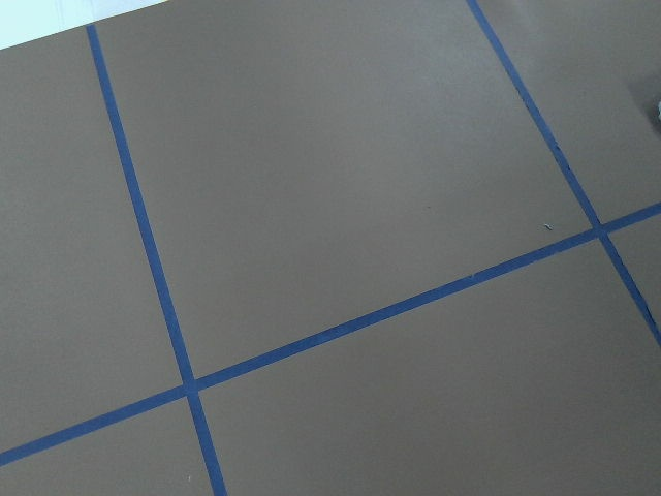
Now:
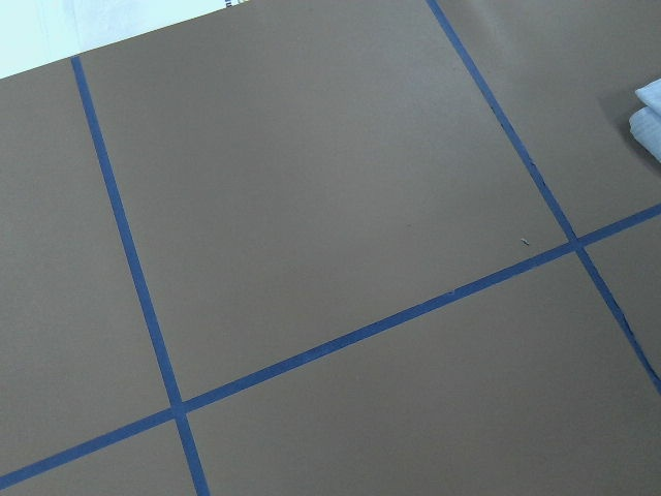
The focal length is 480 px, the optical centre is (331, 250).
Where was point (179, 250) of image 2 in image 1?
[193, 226]
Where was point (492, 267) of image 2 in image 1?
[513, 252]
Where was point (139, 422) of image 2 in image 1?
[151, 398]
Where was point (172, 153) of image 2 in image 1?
[188, 127]
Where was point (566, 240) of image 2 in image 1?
[590, 226]
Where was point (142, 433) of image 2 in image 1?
[153, 410]
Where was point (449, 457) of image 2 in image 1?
[465, 443]
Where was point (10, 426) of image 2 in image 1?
[20, 399]
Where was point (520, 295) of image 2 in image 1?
[541, 281]
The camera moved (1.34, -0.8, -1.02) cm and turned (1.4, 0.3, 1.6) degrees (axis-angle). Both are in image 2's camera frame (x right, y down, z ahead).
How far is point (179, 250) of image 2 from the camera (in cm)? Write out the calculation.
In image 1: (193, 226)
Lens distortion: small
Without the rotation = (193, 226) rotated by (-1.4, -0.3, -1.6) degrees = (190, 242)
Shift in x = 190 - 179 = 11 px
Pixels from centre = 190 - 331 = -141 px
Depth = (focal length * move right - pixels from centre * move ahead) / shift = (480 * 1.34 - (-141) * (-1.02)) / 11 = (643.2 - 143.82) / 11 = 499.38 / 11 = 45.4 cm
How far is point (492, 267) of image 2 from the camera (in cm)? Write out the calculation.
In image 1: (513, 252)
Lens distortion: small
Without the rotation = (513, 252) rotated by (-1.4, -0.3, -1.6) degrees = (510, 259)
Shift in x = 510 - 492 = 18 px
Pixels from centre = 510 - 331 = 179 px
Depth = (focal length * move right - pixels from centre * move ahead) / shift = (480 * 1.34 - 179 * (-1.02)) / 18 = (643.2 - (-182.58)) / 18 = 825.78 / 18 = 45.9 cm
